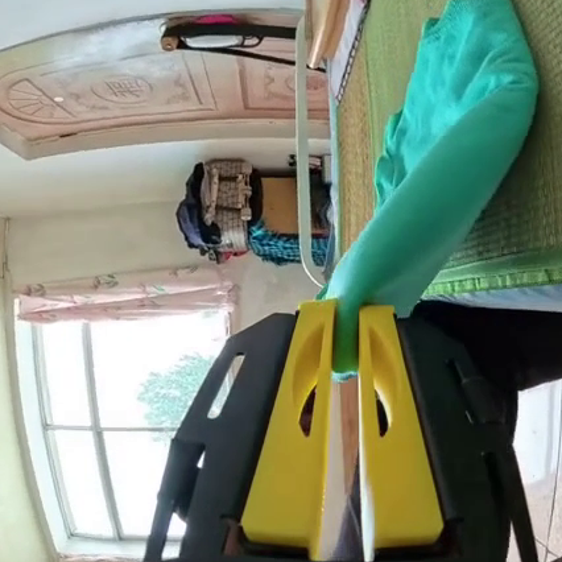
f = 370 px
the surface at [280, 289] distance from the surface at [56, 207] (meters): 2.52
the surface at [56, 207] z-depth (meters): 3.56
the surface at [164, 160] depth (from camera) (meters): 2.76
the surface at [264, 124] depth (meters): 2.44
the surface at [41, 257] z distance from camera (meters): 3.66
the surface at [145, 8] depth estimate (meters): 1.27
